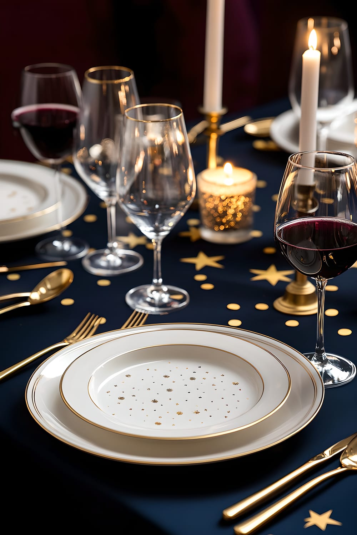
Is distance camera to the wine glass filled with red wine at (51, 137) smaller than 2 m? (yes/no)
Yes.
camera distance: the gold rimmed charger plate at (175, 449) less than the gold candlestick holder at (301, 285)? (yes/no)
Yes.
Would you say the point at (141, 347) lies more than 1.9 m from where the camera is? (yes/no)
No.
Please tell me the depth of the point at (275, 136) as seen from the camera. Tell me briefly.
I'd say 1.447 m.
